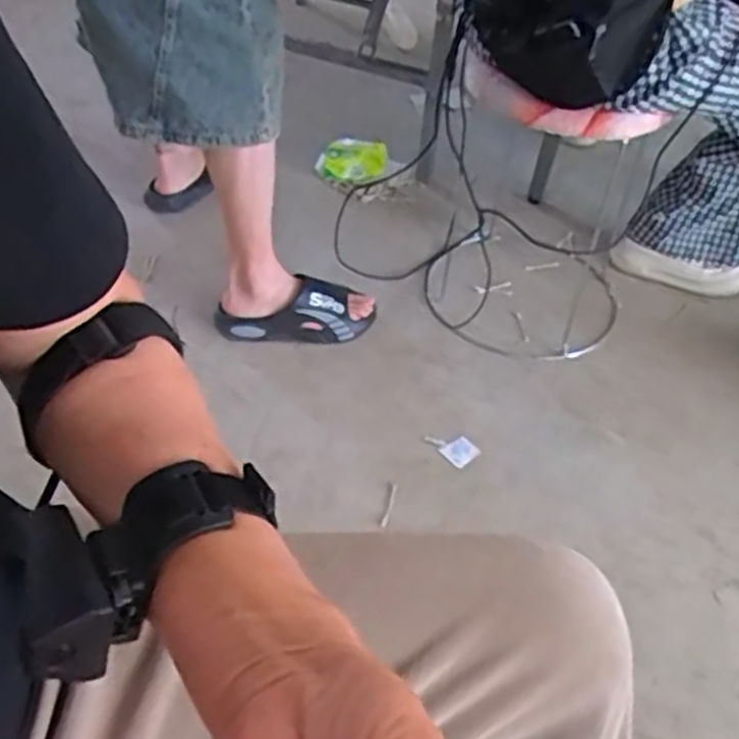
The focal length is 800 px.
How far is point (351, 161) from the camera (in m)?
1.632
